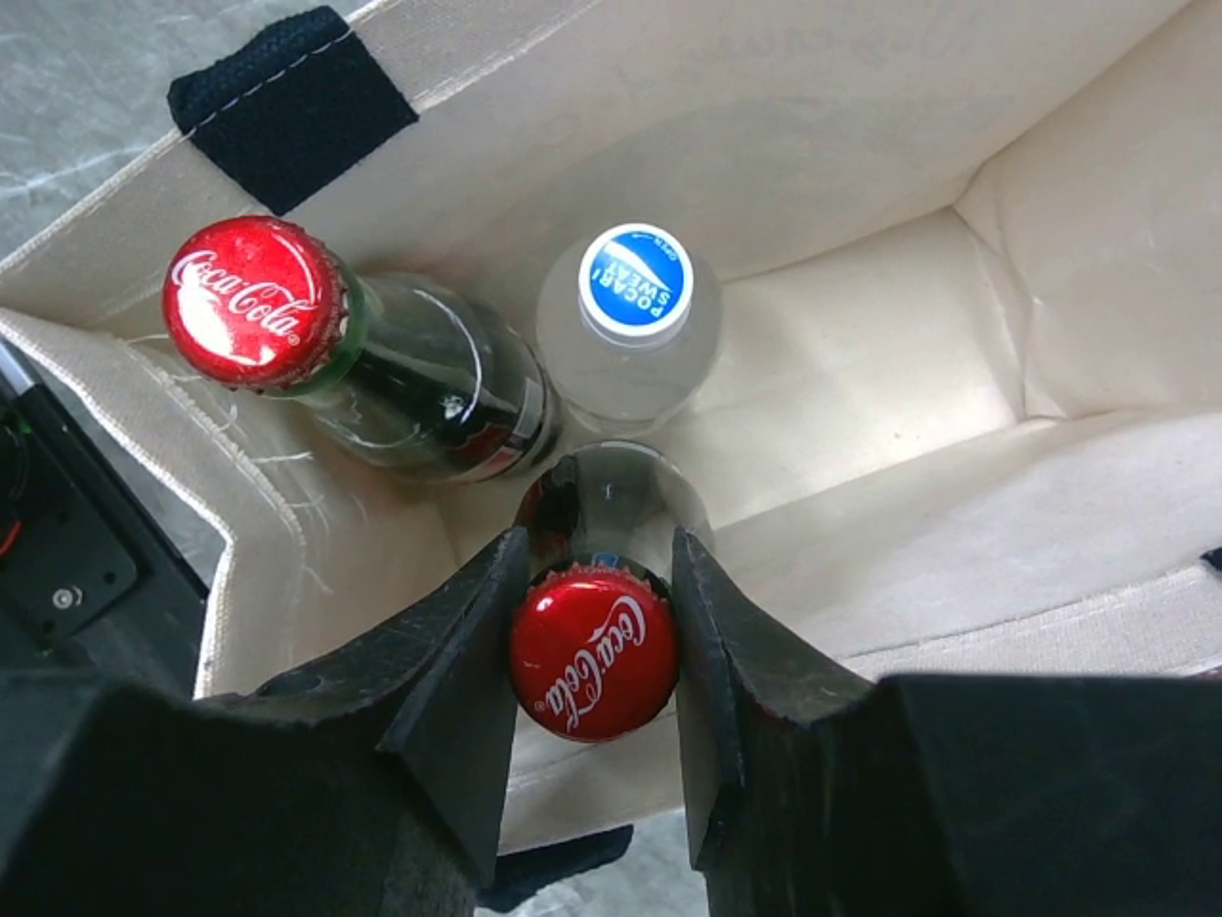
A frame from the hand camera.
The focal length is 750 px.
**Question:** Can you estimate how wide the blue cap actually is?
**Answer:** 0.029 metres

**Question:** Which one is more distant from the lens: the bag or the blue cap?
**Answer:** the bag

